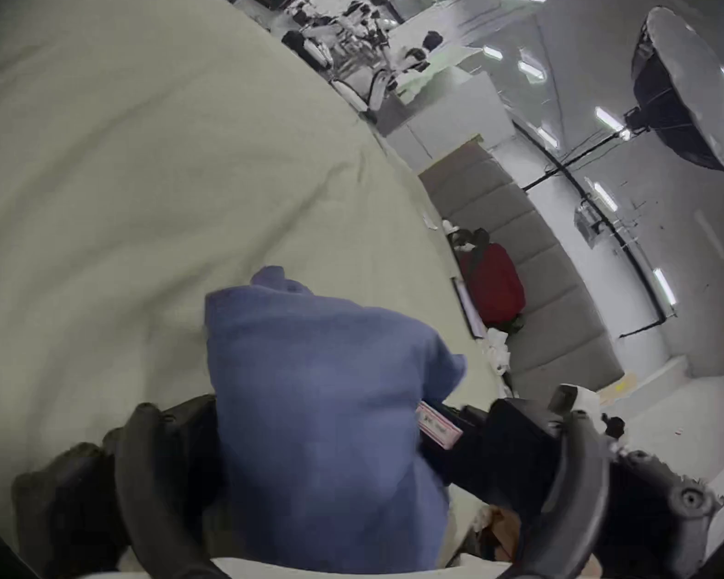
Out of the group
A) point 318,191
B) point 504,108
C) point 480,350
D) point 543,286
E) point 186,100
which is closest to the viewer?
point 186,100

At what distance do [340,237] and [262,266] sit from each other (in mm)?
118

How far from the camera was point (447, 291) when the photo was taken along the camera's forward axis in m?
0.525

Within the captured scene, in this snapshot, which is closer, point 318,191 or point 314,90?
point 318,191

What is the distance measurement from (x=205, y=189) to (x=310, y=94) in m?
0.466

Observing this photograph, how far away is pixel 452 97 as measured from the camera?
7.717 ft

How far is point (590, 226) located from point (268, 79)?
696.1 centimetres

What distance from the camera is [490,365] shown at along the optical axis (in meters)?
0.555

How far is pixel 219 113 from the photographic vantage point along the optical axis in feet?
0.593

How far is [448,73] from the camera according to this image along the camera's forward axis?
2586 mm

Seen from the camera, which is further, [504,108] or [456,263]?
[504,108]

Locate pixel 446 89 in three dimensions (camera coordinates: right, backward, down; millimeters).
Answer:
(1014, -2427, -2391)

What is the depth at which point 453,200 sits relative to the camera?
988 millimetres

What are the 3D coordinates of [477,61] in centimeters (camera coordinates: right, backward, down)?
(288.8, -445.1, -568.8)

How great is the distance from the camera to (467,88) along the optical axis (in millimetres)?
2242

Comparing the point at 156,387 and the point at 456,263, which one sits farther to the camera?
the point at 456,263

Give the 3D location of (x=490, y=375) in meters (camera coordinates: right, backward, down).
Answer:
(0.283, -0.518, 0.193)

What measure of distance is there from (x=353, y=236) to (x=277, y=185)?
10.5cm

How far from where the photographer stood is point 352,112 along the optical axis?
2.360ft

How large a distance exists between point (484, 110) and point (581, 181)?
14.303ft

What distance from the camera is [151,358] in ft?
0.262

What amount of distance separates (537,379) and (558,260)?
37.9cm

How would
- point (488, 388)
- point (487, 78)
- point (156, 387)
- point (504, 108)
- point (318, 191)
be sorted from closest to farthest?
point (156, 387) < point (318, 191) < point (488, 388) < point (487, 78) < point (504, 108)
